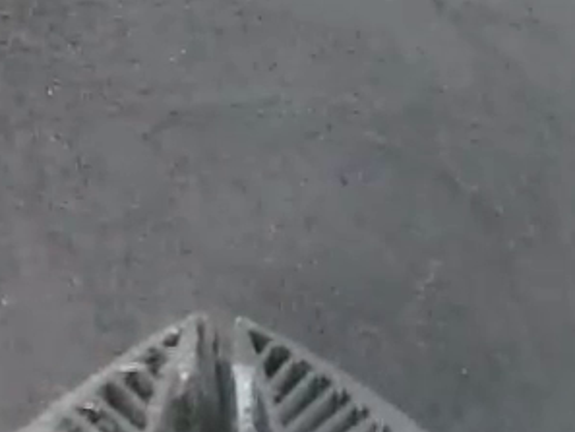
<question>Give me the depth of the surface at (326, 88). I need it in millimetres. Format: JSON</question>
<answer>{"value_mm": 194}</answer>
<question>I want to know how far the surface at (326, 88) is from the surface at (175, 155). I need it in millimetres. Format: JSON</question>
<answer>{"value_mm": 38}</answer>
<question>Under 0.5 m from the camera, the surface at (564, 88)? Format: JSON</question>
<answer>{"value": true}</answer>
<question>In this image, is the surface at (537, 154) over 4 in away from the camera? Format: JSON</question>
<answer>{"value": true}</answer>
